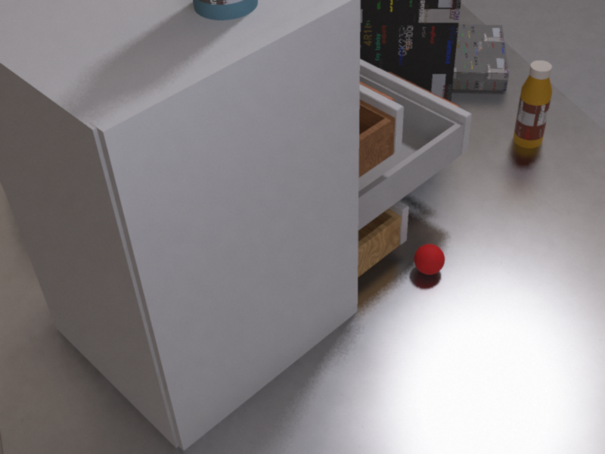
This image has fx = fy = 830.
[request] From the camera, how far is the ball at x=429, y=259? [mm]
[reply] 1055 mm
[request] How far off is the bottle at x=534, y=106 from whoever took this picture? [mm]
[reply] 1215 mm
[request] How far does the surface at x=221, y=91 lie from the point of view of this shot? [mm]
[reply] 678 mm
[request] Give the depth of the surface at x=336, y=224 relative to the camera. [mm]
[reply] 906 mm
